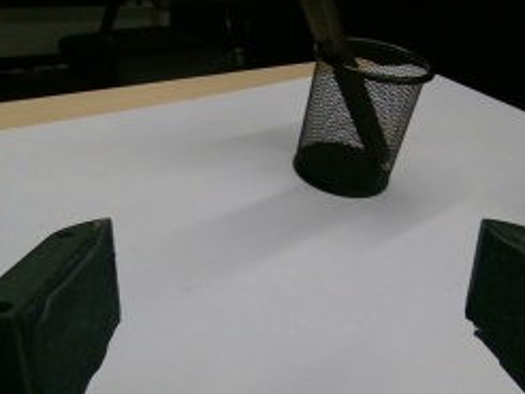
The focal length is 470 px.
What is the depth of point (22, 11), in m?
1.426
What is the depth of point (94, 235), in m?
0.093
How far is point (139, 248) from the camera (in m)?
0.288
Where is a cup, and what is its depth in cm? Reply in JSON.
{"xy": [361, 118], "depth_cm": 33.0}
